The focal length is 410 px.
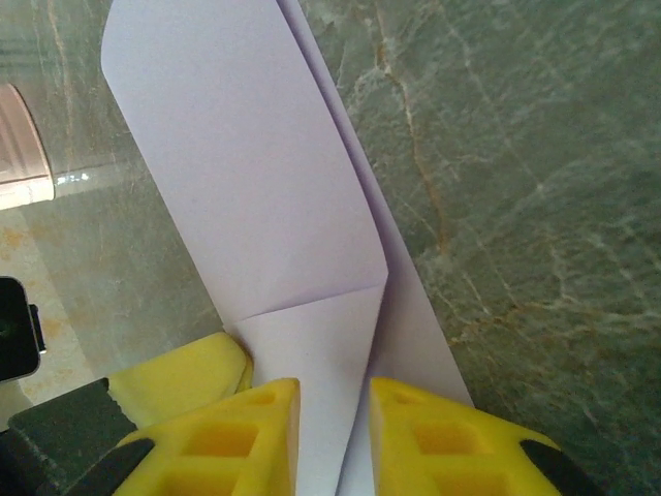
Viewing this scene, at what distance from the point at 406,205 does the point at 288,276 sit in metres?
0.047

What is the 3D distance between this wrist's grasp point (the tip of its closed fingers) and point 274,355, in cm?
4.2

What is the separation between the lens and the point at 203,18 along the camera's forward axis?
101mm

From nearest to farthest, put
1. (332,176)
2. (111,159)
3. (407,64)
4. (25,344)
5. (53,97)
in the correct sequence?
(407,64) → (332,176) → (25,344) → (111,159) → (53,97)

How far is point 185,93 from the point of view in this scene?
120 millimetres

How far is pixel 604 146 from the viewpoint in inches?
1.97

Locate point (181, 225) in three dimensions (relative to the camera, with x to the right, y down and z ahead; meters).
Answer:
(-0.059, -0.007, 0.155)

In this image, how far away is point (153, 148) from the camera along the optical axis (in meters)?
0.150

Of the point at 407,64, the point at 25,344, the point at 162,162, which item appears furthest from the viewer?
the point at 25,344

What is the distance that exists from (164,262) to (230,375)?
0.247 ft

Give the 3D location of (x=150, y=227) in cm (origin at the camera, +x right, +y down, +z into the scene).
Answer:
(-8.4, -0.8, 18.2)

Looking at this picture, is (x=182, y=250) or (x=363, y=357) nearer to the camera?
(x=363, y=357)

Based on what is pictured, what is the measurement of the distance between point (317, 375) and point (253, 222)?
4.7 centimetres

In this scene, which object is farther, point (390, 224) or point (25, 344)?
point (25, 344)

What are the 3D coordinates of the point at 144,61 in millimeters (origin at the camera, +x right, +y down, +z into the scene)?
(-63, -61, 133)

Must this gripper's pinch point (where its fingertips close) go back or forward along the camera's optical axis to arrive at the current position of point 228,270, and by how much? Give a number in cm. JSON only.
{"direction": "forward", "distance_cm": 4.4}

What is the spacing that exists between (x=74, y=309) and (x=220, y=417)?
48.7 centimetres

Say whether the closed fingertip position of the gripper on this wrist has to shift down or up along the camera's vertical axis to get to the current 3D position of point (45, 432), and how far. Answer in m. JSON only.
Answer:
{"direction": "down", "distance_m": 0.021}

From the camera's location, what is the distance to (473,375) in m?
0.077

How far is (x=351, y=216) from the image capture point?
0.086 metres

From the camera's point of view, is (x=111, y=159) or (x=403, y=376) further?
(x=111, y=159)

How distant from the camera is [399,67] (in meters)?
0.067

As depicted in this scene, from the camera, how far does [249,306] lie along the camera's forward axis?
0.135 meters

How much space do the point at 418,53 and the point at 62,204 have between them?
336mm

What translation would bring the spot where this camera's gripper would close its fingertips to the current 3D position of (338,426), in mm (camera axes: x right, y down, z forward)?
(1, 17, 22)

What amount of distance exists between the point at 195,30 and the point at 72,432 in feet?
0.391

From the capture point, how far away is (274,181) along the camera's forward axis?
0.335 feet
